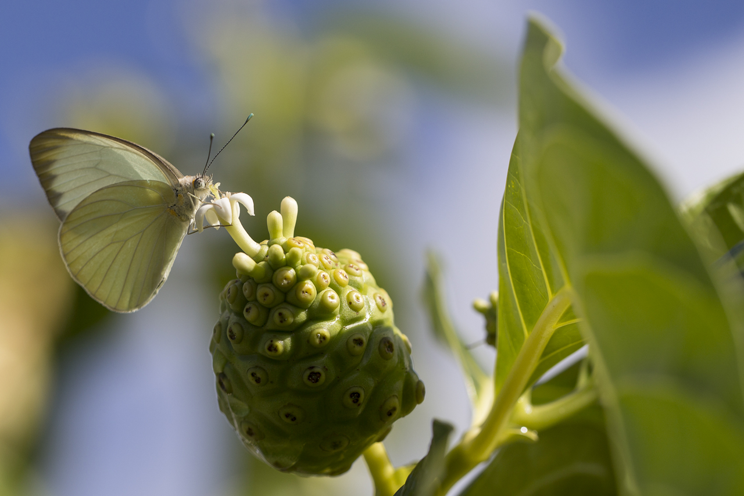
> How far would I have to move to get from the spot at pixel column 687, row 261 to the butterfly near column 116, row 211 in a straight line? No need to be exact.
Between the spot at pixel column 687, row 261 and the butterfly near column 116, row 211, the distance is 5 in.
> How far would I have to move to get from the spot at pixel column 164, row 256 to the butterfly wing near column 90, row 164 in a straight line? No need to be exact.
Between the spot at pixel column 164, row 256 and the butterfly wing near column 90, row 164, the distance is 1 in.
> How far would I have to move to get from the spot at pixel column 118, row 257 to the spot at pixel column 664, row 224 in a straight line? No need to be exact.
Between the spot at pixel column 118, row 257 and the spot at pixel column 664, row 224, the distance is 5 in.
